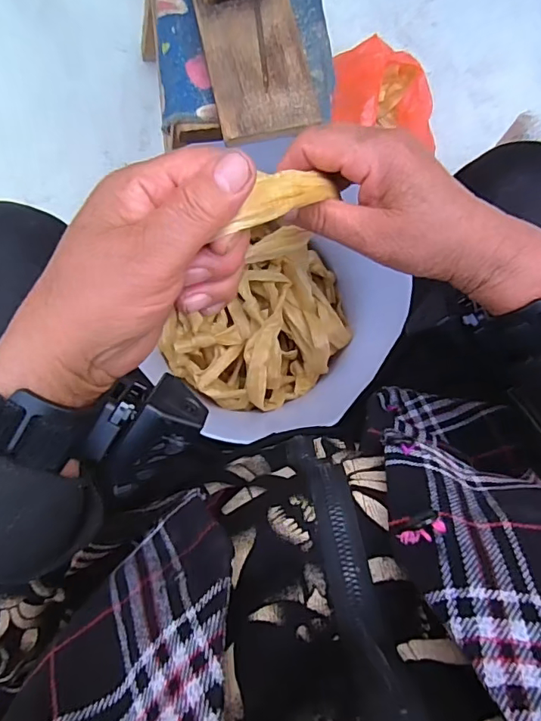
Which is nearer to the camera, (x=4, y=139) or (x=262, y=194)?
(x=262, y=194)

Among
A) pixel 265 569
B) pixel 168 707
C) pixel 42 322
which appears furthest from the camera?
pixel 265 569

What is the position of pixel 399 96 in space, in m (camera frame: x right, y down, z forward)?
(0.208, -0.429, 0.786)

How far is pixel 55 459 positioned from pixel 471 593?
0.550ft

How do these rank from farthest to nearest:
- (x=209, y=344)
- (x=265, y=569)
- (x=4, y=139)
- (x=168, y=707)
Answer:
1. (x=4, y=139)
2. (x=209, y=344)
3. (x=265, y=569)
4. (x=168, y=707)

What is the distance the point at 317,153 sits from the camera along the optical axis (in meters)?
0.25

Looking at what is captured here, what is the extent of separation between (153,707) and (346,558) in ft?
0.30

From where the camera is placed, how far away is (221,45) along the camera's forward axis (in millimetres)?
381

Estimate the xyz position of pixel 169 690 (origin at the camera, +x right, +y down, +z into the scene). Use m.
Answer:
(-0.034, 0.111, 0.176)

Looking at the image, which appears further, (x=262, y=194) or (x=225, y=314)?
(x=225, y=314)

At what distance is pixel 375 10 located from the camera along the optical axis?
0.85 m

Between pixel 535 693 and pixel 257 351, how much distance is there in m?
0.50

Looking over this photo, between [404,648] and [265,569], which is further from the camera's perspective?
[265,569]

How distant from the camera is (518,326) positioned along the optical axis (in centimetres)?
25.8

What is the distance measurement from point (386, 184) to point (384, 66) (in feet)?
2.10

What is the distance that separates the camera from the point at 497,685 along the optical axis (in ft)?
0.51

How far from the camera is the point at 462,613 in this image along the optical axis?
0.17 metres

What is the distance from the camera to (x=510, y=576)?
0.609 ft

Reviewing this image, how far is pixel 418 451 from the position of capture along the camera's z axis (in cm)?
25.9

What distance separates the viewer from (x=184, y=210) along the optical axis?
0.613ft

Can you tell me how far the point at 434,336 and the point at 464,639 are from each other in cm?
18.0

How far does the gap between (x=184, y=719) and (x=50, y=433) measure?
112mm

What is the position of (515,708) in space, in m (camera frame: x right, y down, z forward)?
(0.070, 0.099, 0.150)
